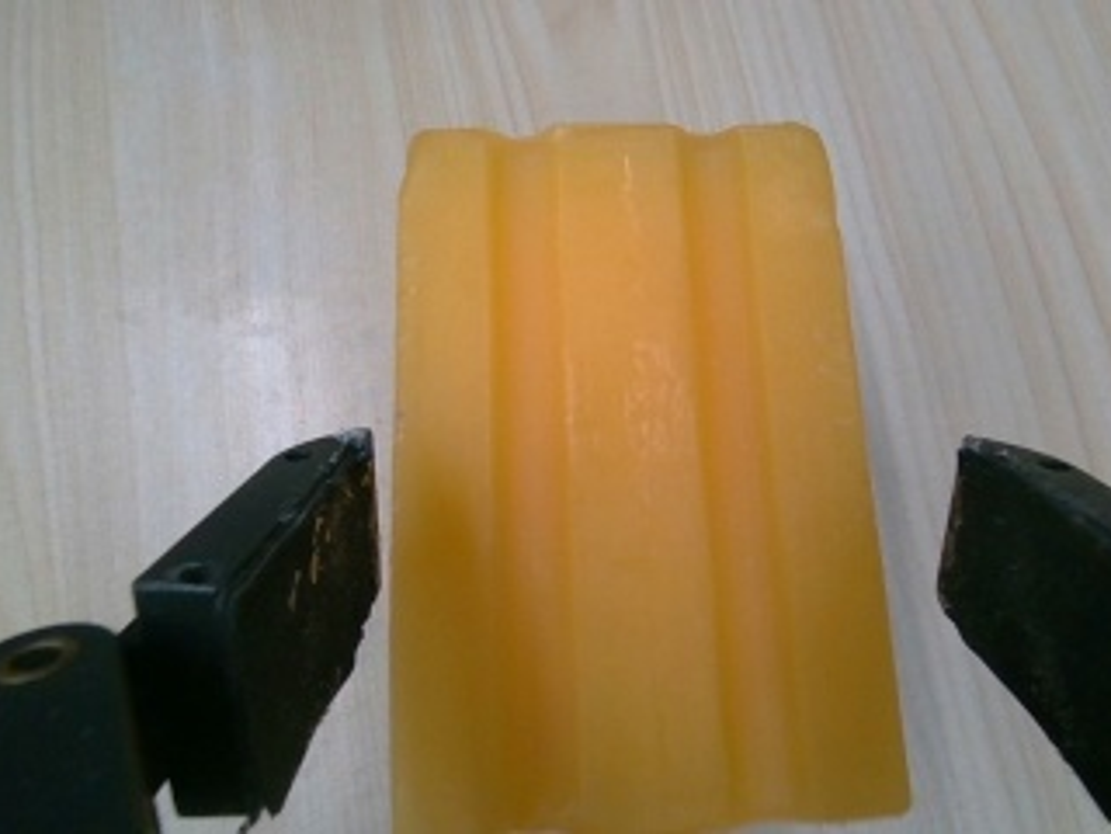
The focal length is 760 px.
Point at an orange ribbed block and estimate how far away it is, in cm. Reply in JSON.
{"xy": [644, 655], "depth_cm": 11.0}
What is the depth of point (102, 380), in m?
0.201
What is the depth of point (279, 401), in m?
0.201
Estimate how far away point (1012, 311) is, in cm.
21.0
